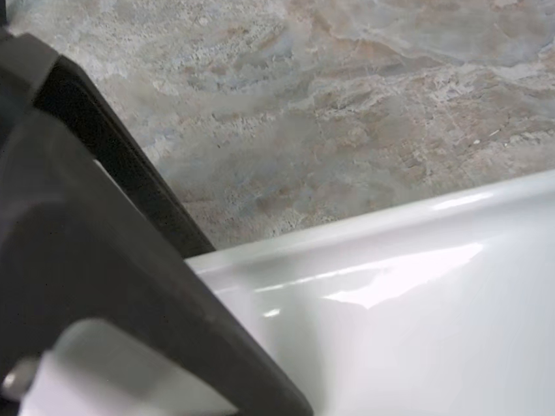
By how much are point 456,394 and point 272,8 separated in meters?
0.190

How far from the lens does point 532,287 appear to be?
108mm

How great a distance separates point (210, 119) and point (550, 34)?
0.502 ft

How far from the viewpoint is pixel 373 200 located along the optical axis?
19.0 centimetres

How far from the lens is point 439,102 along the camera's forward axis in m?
0.203

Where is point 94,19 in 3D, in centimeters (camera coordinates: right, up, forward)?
(-10.0, 9.5, 24.2)

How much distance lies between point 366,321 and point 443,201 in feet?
0.111

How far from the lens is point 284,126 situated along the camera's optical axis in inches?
8.13

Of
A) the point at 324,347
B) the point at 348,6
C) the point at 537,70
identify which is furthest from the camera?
the point at 348,6

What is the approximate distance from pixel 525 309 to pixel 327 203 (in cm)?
9.5

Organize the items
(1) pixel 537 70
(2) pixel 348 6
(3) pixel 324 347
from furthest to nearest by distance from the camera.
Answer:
(2) pixel 348 6
(1) pixel 537 70
(3) pixel 324 347

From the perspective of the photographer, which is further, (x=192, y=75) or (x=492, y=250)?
(x=192, y=75)

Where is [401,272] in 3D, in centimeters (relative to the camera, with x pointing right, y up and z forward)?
(3.1, -1.6, 11.3)

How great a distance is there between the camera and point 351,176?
19.5 cm

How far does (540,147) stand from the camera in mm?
192

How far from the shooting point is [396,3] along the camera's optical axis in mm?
224

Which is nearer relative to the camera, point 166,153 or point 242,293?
point 242,293

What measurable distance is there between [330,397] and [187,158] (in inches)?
5.17

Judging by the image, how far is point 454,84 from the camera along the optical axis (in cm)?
20.6

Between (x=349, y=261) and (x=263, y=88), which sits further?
(x=263, y=88)

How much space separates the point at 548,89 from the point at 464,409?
15.0cm

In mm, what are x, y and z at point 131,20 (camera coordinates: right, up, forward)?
(-79, 92, 239)

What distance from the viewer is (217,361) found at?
0.260ft
